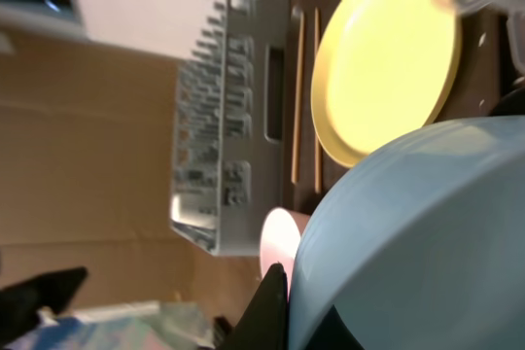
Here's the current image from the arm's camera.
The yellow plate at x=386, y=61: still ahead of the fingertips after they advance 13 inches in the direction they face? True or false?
false
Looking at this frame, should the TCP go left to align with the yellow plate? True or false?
false
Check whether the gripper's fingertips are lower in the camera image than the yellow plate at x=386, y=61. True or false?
true
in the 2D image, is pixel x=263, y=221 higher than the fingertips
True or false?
true
